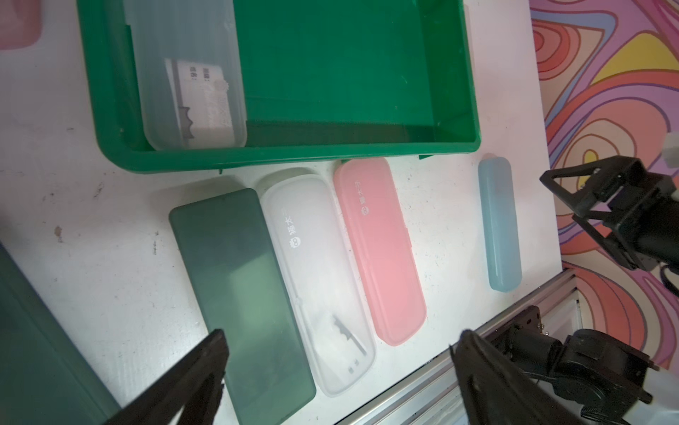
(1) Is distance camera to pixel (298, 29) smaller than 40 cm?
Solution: yes
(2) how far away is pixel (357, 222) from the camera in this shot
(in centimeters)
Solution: 26.6 cm
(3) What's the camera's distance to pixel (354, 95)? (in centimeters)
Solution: 28.9 cm
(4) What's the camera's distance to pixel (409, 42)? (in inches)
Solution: 13.3 in
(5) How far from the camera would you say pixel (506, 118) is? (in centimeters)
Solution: 46.0 cm
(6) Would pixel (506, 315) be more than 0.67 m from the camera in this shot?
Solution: no
